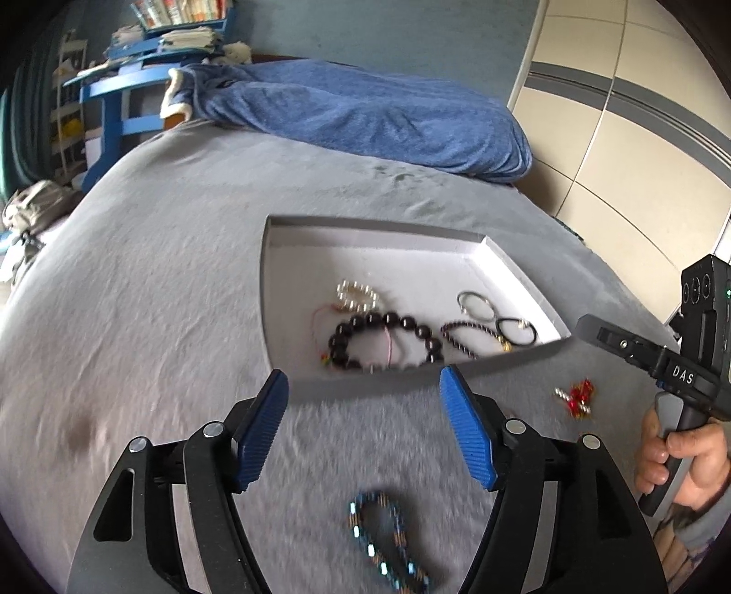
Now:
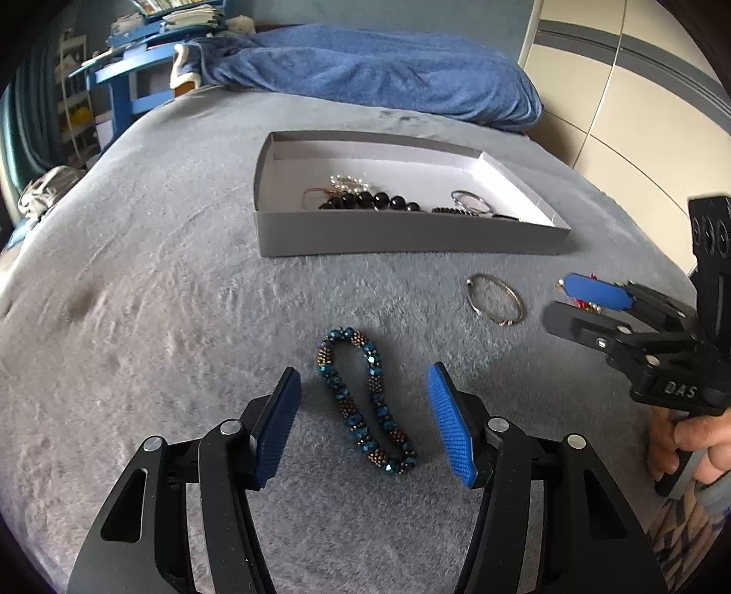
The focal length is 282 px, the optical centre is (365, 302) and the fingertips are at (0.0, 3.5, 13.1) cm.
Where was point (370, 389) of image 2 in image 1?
[396, 541]
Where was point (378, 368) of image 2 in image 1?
[402, 523]
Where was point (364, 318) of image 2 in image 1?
[386, 476]
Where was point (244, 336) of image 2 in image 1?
[275, 501]
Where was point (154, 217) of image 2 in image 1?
[143, 324]
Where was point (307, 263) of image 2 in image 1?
[324, 412]
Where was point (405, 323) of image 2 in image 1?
[423, 474]
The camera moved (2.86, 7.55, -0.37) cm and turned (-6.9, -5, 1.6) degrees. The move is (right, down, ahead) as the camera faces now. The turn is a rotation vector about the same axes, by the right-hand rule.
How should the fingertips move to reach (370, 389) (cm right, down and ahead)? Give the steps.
Match in image 1: (396, 541)
Lens distortion: too large to triangulate
Estimated depth ~ 12.9 cm
Right of the camera = (x - centre x) * depth / focal length = (370 - 365) * 12.9 / 282 = 0.2 cm
Down from the camera = (y - centre y) * depth / focal length = (389 - 302) * 12.9 / 282 = 4.0 cm
From the fingertips = (right, down, depth) - fingertips = (0.2, 4.0, 12.9) - (0.0, 3.5, 13.1) = (0.2, 0.5, -0.2) cm
Is that point where the fingertips would close? yes
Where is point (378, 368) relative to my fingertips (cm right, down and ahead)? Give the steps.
Match in image 1: (402, 523)
Lens distortion: too large to triangulate
Estimated depth ~ 13.5 cm
Right of the camera = (x - centre x) * depth / focal length = (378 - 365) * 13.5 / 282 = 0.6 cm
Down from the camera = (y - centre y) * depth / focal length = (368 - 302) * 13.5 / 282 = 3.2 cm
From the fingertips = (right, down, depth) - fingertips = (0.6, 3.2, 13.5) - (0.0, 3.5, 13.1) = (0.6, -0.3, 0.4) cm
Is that point where the fingertips would close? yes
